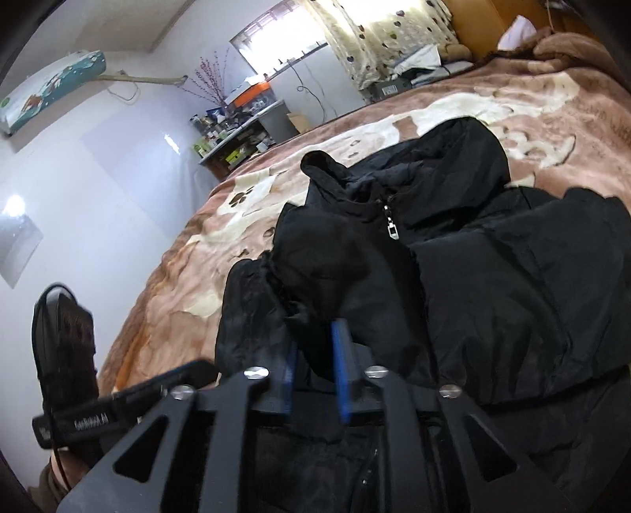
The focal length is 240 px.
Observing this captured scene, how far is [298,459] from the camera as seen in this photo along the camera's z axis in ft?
0.548

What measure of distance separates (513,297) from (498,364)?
51 millimetres

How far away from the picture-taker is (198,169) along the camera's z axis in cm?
175.2

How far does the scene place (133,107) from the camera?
120.2 centimetres

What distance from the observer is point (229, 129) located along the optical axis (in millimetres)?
1716

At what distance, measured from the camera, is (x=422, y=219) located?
0.832 ft

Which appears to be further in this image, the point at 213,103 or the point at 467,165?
the point at 213,103

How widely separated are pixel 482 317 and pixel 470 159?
0.192 m

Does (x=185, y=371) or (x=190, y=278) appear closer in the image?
(x=185, y=371)

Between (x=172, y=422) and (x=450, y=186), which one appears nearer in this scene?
(x=172, y=422)

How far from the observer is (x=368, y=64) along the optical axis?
46.79 inches

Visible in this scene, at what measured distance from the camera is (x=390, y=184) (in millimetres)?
296

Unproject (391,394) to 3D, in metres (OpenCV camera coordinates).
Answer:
(0.025, 0.041, 0.066)

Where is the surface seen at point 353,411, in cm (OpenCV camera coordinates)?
(1.3, 4.5, 6.4)

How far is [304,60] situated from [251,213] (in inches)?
60.74

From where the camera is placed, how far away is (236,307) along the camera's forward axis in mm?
302

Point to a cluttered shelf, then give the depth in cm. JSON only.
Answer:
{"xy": [236, 134], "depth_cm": 157.8}

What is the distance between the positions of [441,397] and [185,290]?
63.7 cm
